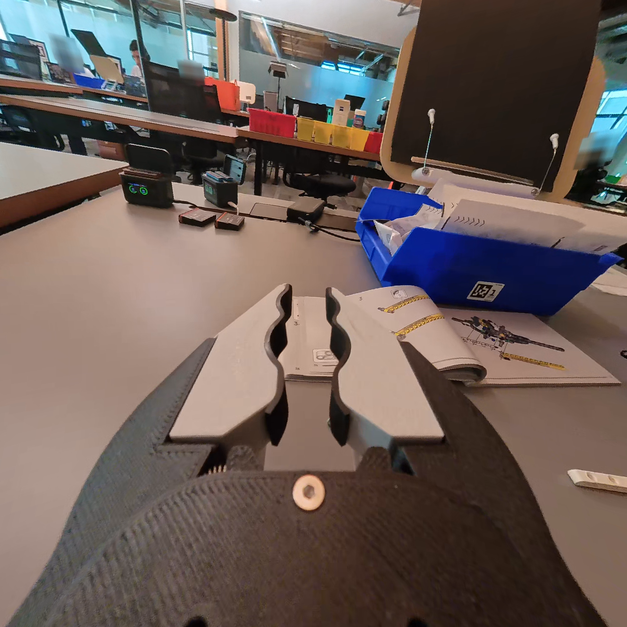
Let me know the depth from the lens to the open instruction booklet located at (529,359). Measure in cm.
29.8 cm
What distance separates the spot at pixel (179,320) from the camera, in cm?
26.1 cm
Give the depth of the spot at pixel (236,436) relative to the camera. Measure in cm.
6.4 cm
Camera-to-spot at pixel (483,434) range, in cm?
6.4 cm
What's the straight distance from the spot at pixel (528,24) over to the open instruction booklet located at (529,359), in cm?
53.0 cm
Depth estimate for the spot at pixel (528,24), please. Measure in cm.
41.5 cm
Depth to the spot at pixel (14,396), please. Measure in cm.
17.7 cm
